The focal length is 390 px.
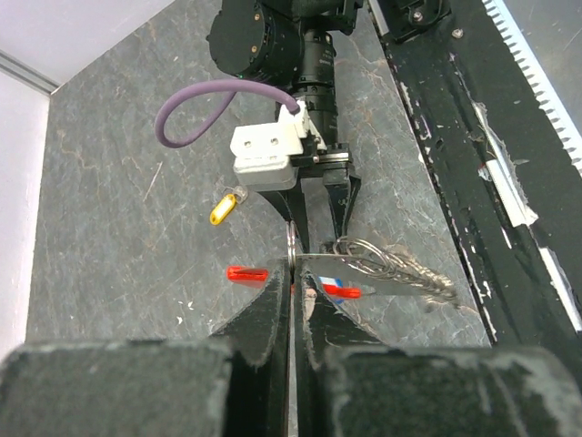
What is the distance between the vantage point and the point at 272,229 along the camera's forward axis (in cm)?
48.1

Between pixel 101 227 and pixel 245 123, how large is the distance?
1.004ft

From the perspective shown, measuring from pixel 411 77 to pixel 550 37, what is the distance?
0.14 metres

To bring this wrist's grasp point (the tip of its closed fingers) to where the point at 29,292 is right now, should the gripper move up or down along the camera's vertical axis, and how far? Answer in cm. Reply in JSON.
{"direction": "down", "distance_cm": 11.4}

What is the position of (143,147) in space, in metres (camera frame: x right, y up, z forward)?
(-0.247, 0.118, 0.661)

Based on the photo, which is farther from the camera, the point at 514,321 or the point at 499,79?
the point at 499,79

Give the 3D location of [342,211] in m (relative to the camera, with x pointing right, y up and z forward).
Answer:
(0.048, 0.006, 0.365)

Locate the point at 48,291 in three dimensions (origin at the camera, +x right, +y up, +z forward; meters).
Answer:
(-0.416, -0.126, 0.677)

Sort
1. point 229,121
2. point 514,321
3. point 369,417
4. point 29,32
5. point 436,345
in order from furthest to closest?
point 29,32, point 229,121, point 436,345, point 514,321, point 369,417

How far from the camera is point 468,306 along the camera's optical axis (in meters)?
0.35

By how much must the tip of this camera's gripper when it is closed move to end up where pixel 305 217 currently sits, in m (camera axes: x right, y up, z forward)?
(0.014, 0.020, 0.253)

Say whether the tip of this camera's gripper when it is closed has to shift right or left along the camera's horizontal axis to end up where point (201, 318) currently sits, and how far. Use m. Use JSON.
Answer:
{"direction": "left", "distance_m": 0.113}

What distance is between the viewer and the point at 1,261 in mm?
714

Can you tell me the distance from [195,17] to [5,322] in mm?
629

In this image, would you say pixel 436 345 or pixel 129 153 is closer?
pixel 436 345

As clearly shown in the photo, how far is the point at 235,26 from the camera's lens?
29.4 centimetres

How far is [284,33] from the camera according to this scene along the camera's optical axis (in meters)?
0.30

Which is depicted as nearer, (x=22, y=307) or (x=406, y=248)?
(x=406, y=248)

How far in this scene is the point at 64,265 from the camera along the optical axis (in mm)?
677

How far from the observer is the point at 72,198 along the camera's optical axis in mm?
725

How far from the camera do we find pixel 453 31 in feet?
1.42

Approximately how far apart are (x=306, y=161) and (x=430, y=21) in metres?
0.29

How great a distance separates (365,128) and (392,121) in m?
0.03

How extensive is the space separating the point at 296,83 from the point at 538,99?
0.23 meters

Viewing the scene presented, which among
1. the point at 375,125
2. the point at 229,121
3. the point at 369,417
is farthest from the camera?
the point at 229,121

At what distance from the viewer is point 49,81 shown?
0.91 metres

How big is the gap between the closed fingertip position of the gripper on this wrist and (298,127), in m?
0.15
